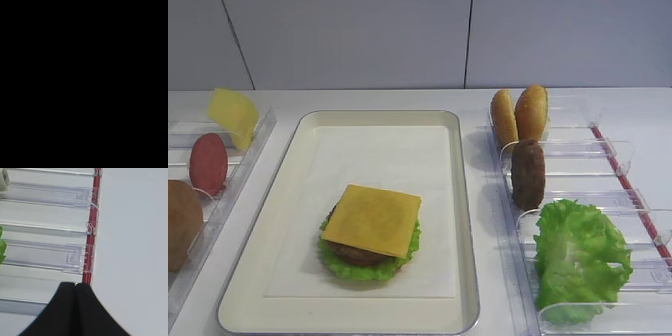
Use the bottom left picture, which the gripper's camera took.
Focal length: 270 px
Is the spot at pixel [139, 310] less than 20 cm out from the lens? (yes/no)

no

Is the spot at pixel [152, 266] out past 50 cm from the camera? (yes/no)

no

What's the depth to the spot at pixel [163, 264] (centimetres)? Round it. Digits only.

34

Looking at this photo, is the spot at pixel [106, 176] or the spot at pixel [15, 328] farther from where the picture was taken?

spot at pixel [106, 176]

